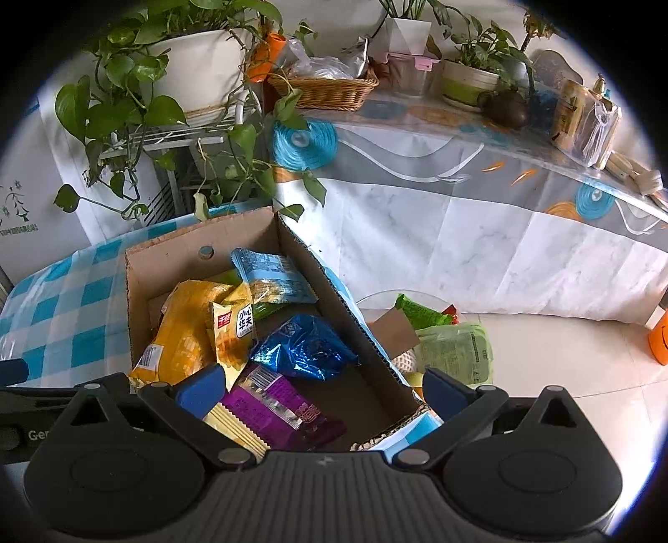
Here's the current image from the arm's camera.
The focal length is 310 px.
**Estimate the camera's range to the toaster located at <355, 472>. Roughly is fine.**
Can't see any toaster

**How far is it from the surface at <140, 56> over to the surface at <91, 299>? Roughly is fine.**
~35 centimeters

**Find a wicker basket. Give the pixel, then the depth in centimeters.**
<330, 88>, 44 centimeters

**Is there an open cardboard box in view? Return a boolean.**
True

